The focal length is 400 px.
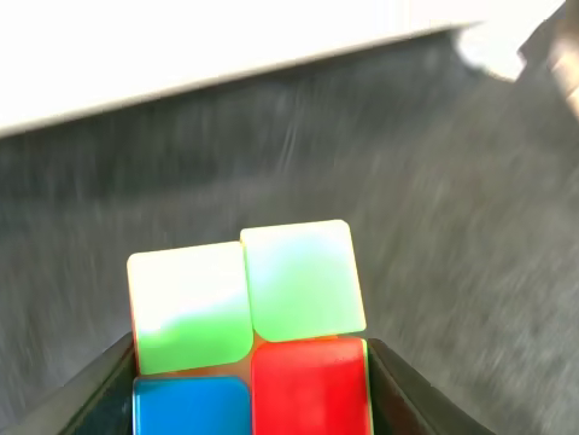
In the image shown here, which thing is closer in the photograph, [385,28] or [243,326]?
[243,326]

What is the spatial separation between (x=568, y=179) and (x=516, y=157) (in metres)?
0.040

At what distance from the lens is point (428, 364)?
25.1 centimetres

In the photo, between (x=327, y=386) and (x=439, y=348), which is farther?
(x=439, y=348)

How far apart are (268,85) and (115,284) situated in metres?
0.187

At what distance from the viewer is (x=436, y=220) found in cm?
28.6

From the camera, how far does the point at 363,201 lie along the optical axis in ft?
0.937

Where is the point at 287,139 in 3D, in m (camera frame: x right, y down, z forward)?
(-0.002, -0.058, 0.296)

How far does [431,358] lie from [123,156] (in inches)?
9.73

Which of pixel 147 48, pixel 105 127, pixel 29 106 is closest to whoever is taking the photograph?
pixel 29 106

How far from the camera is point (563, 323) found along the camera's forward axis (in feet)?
0.888

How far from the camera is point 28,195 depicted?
259 millimetres

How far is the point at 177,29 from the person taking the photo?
0.732 ft

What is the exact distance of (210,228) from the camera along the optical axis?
265 millimetres

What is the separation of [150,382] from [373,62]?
31.2 centimetres

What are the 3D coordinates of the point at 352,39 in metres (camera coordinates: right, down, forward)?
(0.037, -0.107, 0.241)

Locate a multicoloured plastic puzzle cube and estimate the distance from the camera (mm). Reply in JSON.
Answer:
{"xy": [246, 301], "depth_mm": 86}

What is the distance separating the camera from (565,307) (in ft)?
0.900
